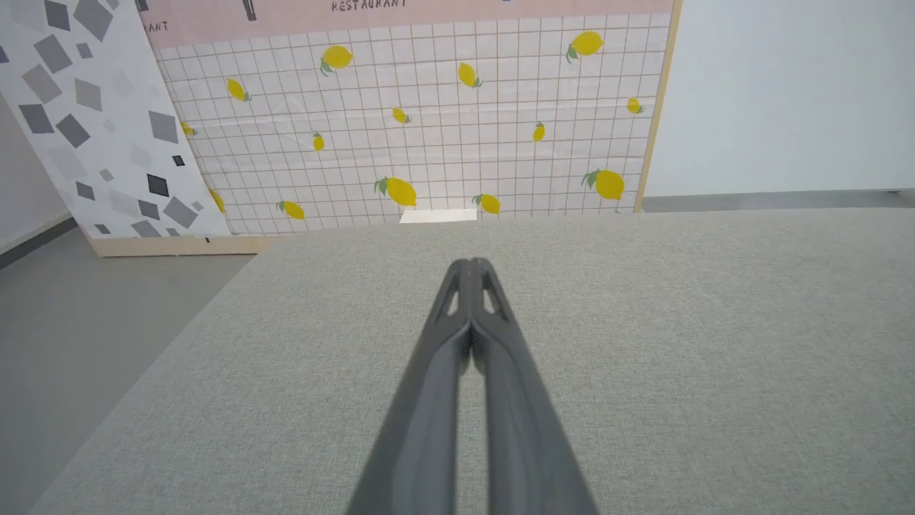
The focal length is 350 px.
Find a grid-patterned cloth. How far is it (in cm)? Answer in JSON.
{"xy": [465, 152], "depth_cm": 93.7}
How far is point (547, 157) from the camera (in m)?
0.935
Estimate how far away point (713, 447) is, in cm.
21.1
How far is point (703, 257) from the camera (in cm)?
37.6
